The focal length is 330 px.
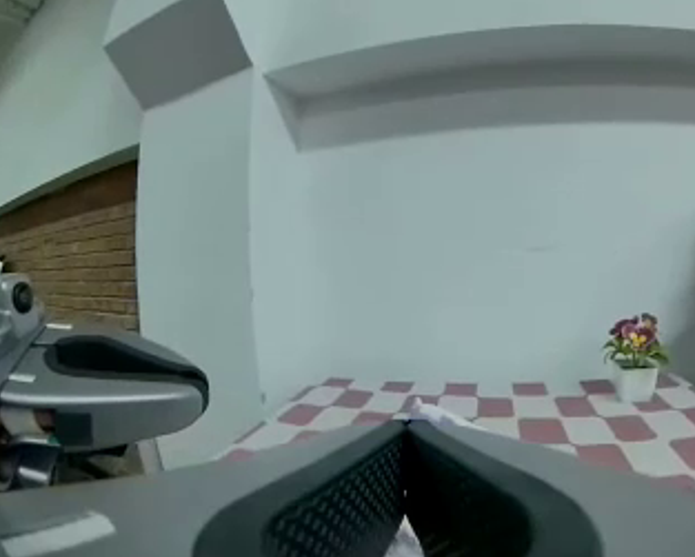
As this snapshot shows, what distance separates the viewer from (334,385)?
751 mm

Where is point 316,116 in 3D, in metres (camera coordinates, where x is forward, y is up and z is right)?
(0.848, 0.431, -0.093)

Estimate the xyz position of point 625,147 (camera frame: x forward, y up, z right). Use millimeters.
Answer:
(560, 293, 612)

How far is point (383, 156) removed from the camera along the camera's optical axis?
78.2cm

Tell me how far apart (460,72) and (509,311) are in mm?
585

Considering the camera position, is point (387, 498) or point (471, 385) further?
point (471, 385)

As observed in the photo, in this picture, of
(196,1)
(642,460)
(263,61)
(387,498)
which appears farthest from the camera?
(263,61)

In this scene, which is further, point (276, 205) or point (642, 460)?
point (276, 205)

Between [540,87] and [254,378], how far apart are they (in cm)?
93.1

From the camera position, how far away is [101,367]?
0.190 metres

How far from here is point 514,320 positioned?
68.2 centimetres

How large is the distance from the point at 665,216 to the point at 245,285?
0.946 metres

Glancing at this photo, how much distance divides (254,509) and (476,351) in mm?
739

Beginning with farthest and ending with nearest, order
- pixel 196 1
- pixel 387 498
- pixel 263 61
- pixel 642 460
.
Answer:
pixel 263 61 > pixel 196 1 > pixel 642 460 > pixel 387 498

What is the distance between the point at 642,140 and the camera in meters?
0.540

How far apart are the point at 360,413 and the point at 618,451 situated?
0.420m

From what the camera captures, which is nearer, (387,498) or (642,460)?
(387,498)

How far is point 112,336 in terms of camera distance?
0.203 meters

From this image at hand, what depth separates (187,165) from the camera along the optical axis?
0.790 meters

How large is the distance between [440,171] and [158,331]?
2.712ft

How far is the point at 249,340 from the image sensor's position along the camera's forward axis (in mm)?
729

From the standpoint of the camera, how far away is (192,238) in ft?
2.586

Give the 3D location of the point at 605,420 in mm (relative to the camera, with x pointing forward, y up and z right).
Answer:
(419, -237, 399)
